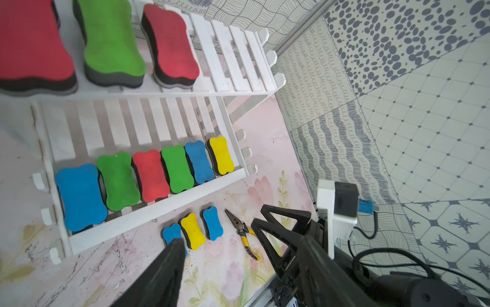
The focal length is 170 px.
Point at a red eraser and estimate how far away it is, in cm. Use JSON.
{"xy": [147, 161], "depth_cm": 25.4}
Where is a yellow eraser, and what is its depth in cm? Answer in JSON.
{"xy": [194, 237], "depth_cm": 39.0}
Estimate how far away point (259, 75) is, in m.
0.275
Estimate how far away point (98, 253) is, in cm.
30.7
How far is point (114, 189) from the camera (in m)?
0.222
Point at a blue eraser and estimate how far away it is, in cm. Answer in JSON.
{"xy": [77, 180], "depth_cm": 20.5}
